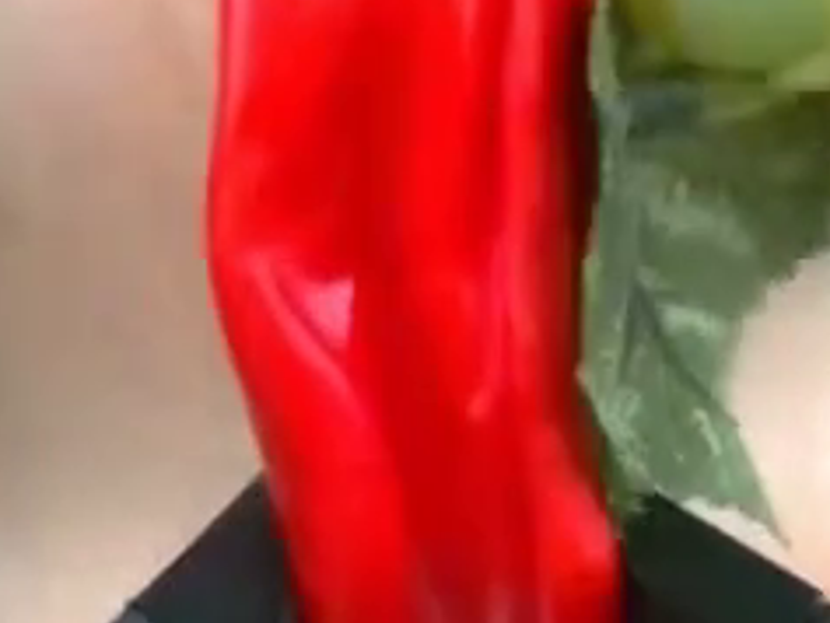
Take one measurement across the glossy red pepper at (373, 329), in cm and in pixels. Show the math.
Real size ≈ 2.5 cm
Opposite edges: (227, 332), (577, 326)
Size in pixels = √((577 - 227)² + (332 - 326)²) = 350 px
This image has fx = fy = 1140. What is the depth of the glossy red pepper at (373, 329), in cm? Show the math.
Distance from the camera = focal length · real size / size in pixels = 1140 · 2.5 / 350 = 8.1 cm
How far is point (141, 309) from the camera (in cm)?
10.3
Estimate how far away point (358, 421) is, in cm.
7.9
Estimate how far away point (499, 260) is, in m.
0.078
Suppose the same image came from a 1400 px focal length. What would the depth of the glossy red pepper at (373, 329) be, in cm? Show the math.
Distance from the camera = focal length · real size / size in pixels = 1400 · 2.5 / 350 = 10.0 cm
